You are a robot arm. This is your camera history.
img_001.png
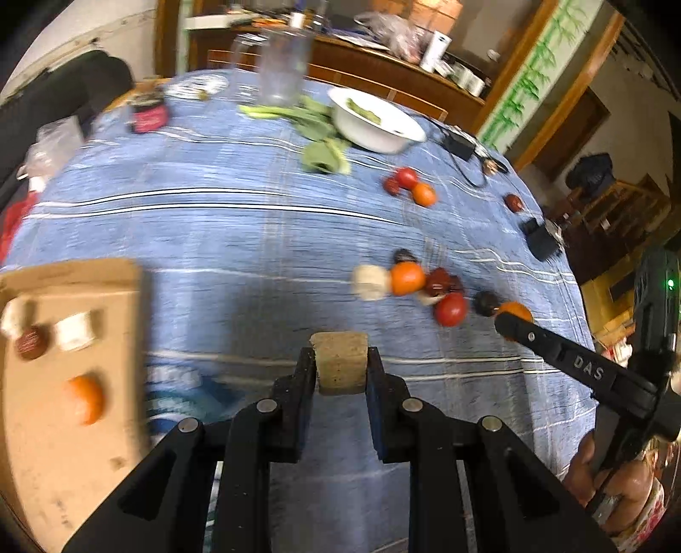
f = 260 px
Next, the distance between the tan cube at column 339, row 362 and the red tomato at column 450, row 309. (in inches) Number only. 6
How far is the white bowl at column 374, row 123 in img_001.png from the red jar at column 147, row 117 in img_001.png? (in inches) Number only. 13
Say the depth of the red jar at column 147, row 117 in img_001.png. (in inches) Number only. 9
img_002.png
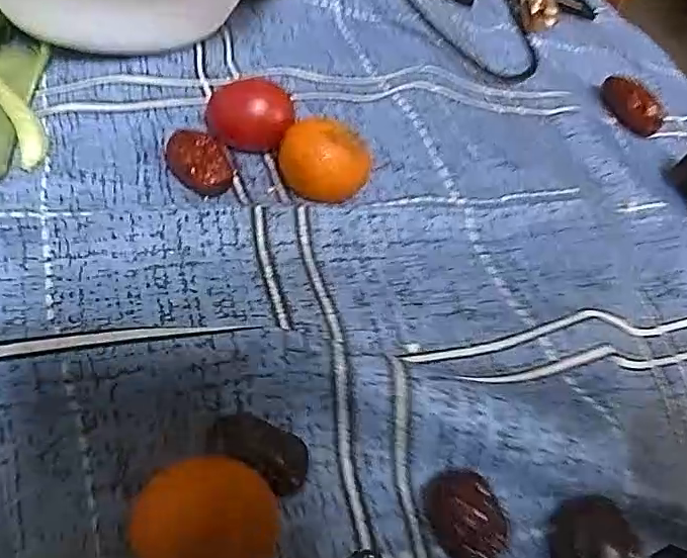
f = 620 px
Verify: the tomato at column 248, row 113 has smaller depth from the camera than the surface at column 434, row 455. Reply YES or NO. NO
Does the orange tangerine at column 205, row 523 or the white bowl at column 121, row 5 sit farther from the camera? white bowl
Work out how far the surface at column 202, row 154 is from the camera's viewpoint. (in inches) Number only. 8
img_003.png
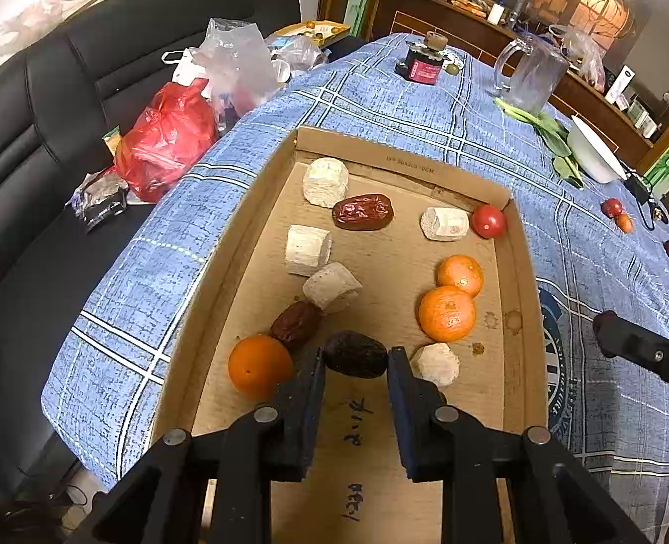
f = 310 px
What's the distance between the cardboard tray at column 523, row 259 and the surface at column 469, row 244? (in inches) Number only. 2
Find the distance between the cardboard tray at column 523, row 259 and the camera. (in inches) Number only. 8
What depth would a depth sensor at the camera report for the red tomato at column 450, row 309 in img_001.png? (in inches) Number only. 9
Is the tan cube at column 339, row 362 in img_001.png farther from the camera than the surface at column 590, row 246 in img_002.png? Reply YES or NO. NO
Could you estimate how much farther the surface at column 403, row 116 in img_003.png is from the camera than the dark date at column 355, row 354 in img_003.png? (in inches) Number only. 8
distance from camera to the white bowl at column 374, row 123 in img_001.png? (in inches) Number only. 11
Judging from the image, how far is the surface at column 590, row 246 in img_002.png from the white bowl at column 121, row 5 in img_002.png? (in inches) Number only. 8
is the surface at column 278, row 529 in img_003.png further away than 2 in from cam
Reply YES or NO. YES
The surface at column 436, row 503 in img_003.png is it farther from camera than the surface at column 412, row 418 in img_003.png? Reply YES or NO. YES
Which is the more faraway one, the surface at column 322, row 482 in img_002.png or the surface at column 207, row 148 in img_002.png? surface at column 207, row 148 in img_002.png
